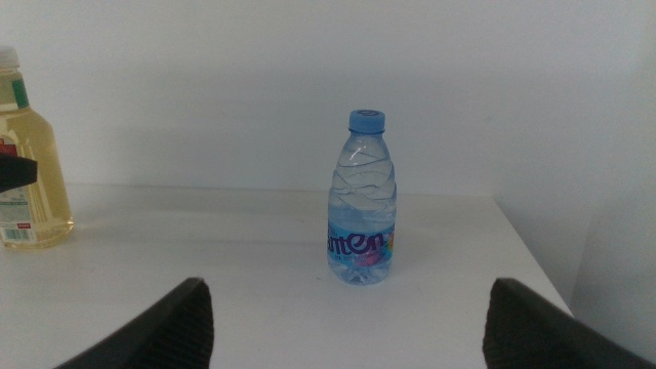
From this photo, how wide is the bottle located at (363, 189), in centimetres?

Approximately 6.3 cm.

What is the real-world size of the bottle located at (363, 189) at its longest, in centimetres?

Around 16.9 cm, longest side.

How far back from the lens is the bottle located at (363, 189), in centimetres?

That's 42.8 cm.

